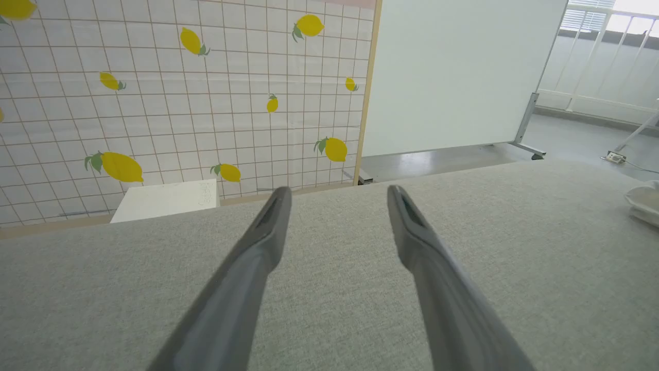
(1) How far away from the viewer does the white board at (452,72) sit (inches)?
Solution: 42.8 inches
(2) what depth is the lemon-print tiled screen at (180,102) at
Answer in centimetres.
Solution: 60.4 centimetres
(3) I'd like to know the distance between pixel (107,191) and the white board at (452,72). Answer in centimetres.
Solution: 129.2 centimetres
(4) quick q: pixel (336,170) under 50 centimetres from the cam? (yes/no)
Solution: no
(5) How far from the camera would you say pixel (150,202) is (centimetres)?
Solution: 60.1 centimetres
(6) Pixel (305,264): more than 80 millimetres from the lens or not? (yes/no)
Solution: yes
